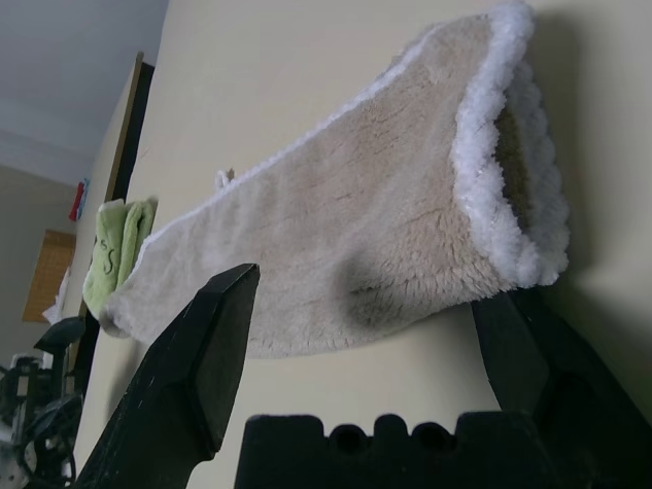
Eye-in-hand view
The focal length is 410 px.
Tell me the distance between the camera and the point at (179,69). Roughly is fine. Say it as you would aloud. Sixty-nine centimetres.
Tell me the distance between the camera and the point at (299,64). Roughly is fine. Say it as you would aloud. Twenty-six centimetres.
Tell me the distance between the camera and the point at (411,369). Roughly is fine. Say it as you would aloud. Thirteen centimetres.
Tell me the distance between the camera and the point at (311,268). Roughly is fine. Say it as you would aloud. Eighteen centimetres.
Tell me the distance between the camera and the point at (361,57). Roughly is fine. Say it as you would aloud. Twenty centimetres.
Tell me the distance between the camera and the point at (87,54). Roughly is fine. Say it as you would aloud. One hundred sixty centimetres.
